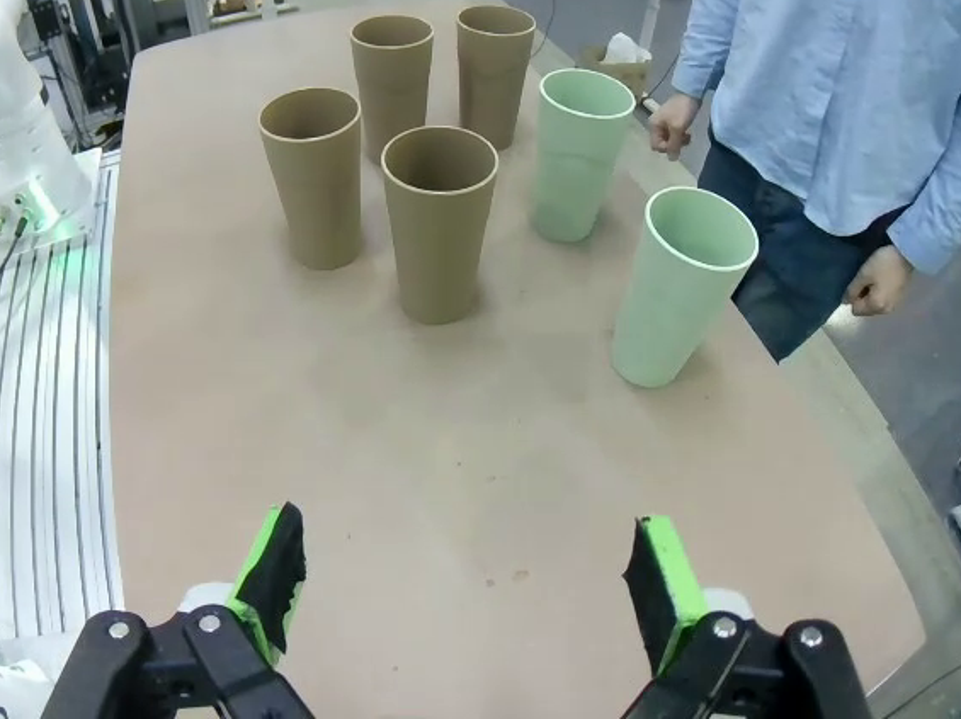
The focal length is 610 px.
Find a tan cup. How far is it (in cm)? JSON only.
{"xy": [313, 162], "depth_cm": 47.2}
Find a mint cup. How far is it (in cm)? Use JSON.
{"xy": [684, 230], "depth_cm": 44.5}
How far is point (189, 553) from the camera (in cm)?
41.2
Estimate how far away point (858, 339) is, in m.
1.695
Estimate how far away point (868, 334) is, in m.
1.706
